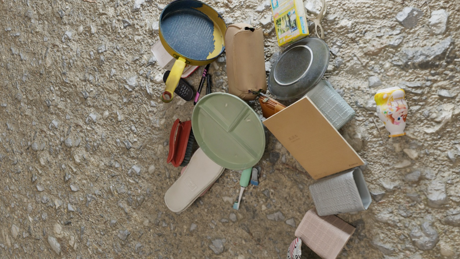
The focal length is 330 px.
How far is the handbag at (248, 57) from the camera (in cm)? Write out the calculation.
Opposite edges: (242, 23), (248, 101)
Real size across the view ~ 20.4 cm
Size in the image = sqrt((248 - 242)**2 + (101 - 23)**2) = 78 px
Distance from the camera = focal length * real size / size in the image = 330 * 20.4 / 78 = 86.3 cm
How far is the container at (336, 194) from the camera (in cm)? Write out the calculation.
Opposite edges: (314, 204), (367, 186)
Real size across the view ~ 13.5 cm
Size in the image = sqrt((367 - 314)**2 + (204 - 186)**2) = 56 px
Distance from the camera = focal length * real size / size in the image = 330 * 13.5 / 56 = 79.6 cm
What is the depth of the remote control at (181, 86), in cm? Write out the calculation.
Opposite edges: (164, 73), (193, 97)
Real size across the view ~ 12.0 cm
Size in the image = sqrt((193 - 164)**2 + (97 - 73)**2) = 38 px
Distance from the camera = focal length * real size / size in the image = 330 * 12.0 / 38 = 104.2 cm
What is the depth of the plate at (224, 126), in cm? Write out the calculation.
Opposite edges: (228, 93), (228, 169)
Real size across the view ~ 20.5 cm
Size in the image = 169 - 93 = 76 px
Distance from the camera = focal length * real size / size in the image = 330 * 20.5 / 76 = 89.0 cm
